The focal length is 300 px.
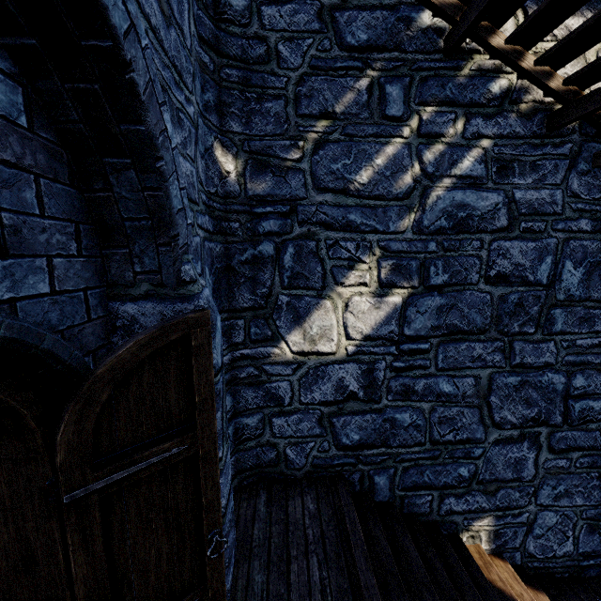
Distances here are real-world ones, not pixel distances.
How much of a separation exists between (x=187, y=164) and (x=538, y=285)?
427 centimetres

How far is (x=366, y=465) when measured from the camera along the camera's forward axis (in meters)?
4.05

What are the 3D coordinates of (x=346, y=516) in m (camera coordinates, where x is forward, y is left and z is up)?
(3.39, -0.52, -2.43)

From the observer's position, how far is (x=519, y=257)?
3748 millimetres

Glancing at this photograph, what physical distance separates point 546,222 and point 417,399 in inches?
107

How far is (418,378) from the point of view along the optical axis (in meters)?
3.91

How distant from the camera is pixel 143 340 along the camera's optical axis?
165 centimetres

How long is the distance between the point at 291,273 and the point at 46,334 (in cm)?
257

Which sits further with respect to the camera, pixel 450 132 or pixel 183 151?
pixel 450 132

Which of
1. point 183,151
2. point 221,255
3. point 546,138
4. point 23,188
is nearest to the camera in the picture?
point 23,188

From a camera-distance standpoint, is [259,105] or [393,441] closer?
[259,105]

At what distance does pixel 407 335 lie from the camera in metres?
3.81

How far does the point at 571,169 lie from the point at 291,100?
3438 millimetres

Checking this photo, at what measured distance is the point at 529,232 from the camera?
3.71 m

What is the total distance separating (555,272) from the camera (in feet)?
12.5

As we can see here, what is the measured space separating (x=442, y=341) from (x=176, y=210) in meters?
3.45

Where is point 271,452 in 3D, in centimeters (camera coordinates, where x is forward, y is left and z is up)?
(394, 38, -199)

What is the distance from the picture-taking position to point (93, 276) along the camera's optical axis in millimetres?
1811

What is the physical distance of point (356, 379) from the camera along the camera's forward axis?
3861 millimetres

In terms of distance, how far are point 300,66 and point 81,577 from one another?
177 inches

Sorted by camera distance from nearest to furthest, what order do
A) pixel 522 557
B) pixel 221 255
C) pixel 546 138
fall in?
pixel 221 255, pixel 546 138, pixel 522 557

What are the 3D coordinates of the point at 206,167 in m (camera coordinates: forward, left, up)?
(3.00, 0.94, 1.33)
